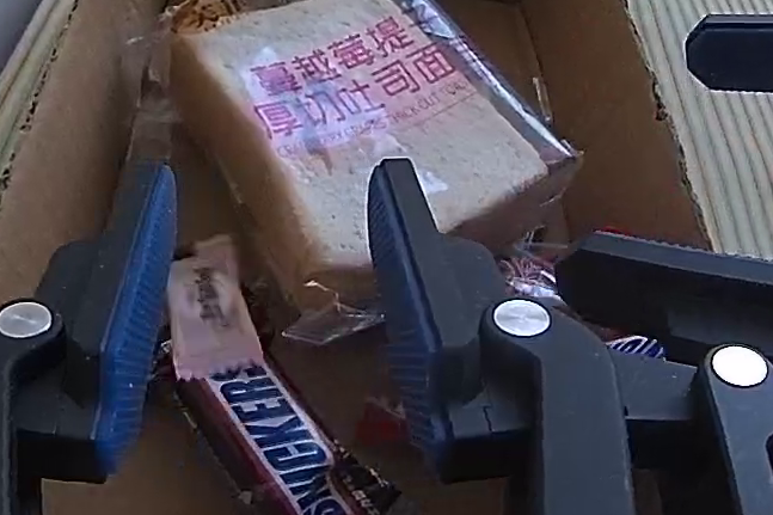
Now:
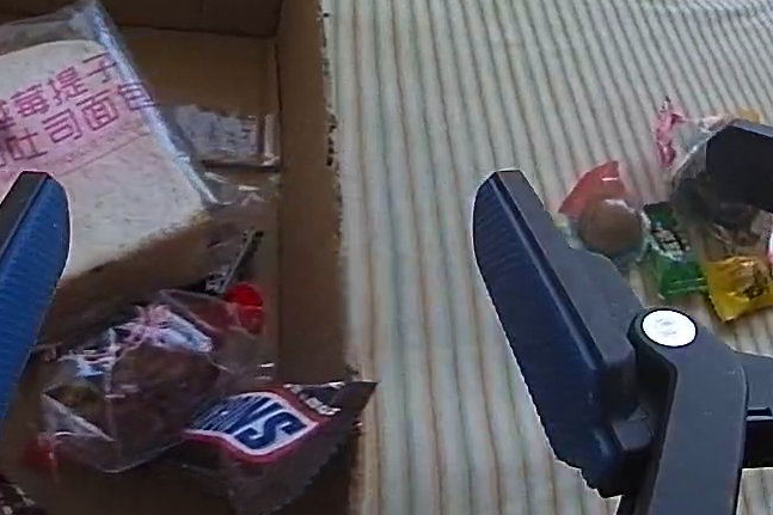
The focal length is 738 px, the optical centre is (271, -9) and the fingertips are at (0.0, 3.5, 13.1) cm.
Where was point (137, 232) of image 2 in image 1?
[490, 188]
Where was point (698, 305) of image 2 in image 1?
out of view
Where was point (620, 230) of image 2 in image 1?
out of view
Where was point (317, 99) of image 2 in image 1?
[628, 57]
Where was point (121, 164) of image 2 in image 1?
[454, 119]
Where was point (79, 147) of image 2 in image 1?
[418, 100]
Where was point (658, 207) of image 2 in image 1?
out of view
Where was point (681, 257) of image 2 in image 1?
out of view
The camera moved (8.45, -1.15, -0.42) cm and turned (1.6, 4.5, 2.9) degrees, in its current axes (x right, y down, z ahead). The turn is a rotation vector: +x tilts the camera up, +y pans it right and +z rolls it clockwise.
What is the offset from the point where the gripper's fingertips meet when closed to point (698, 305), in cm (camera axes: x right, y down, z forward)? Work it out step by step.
Match in image 1: out of view, so can't triangulate
Depth ≈ 23.5 cm
Right of the camera ≈ 16.8 cm
Down from the camera ≈ 12.3 cm
From the fingertips = (right, down, depth) − fingertips = (16.8, 12.3, 23.5) − (0.0, 3.5, 13.1) = (16.8, 8.8, 10.4) cm
Between the fingers? no
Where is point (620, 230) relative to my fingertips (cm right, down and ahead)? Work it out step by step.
Match in image 1: out of view, so can't triangulate
Depth ≈ 25.0 cm
Right of the camera ≈ 13.4 cm
Down from the camera ≈ 9.2 cm
From the fingertips = (right, down, depth) − fingertips = (13.4, 9.2, 25.0) − (0.0, 3.5, 13.1) = (13.4, 5.7, 11.9) cm
Between the fingers? no
